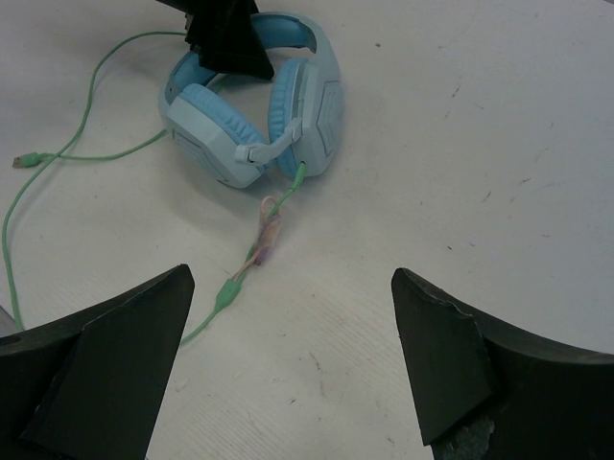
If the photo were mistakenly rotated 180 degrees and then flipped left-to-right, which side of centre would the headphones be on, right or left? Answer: left
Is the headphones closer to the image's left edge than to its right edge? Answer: yes
